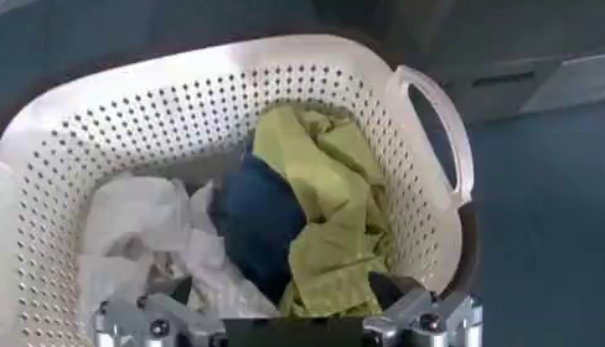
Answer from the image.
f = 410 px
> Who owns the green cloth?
The photo doesn't show who owns the green cloth, so I can't tell.
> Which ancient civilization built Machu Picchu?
The Inca
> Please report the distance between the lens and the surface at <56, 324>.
35.1 centimetres
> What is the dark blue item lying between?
It is lying between the white fabric and the green cloth.
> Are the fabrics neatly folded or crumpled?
Crumpled
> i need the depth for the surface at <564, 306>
53.1 centimetres
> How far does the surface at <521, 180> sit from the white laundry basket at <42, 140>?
61.9 centimetres
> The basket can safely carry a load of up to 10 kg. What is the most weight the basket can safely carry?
10 kg
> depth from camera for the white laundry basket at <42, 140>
39.2 centimetres
